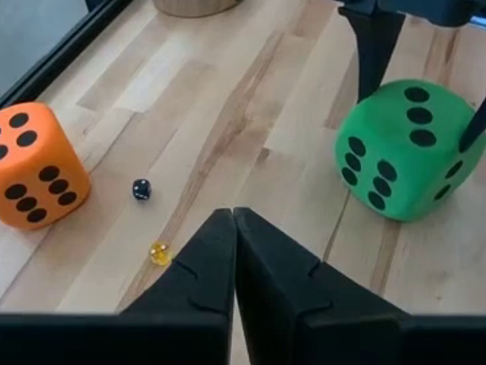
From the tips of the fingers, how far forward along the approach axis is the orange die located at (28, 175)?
About 210 mm.
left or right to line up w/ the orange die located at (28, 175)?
Left.
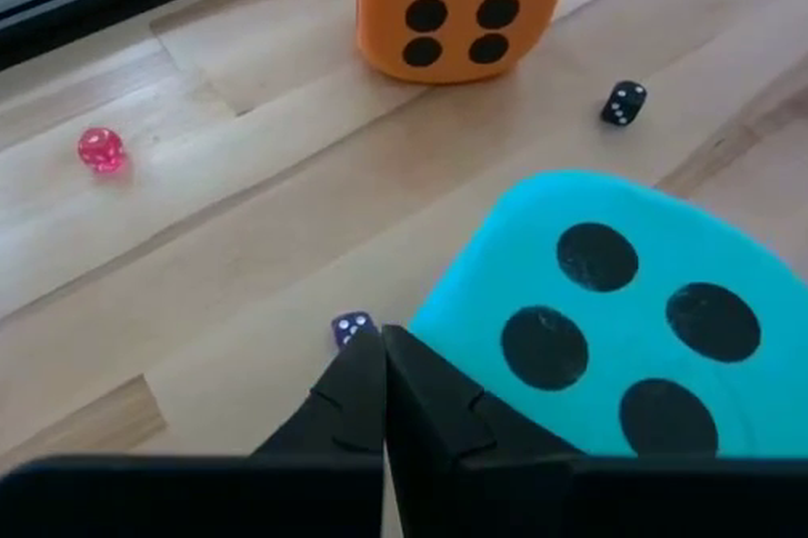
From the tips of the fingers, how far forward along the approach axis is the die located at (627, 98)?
About 136 mm.
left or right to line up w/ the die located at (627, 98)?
Right.
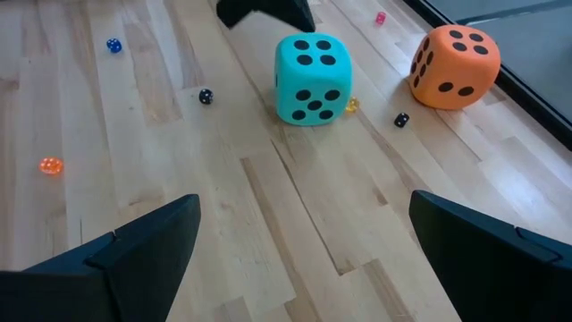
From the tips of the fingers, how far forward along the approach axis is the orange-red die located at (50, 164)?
About 182 mm.
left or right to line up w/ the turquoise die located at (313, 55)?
Right.
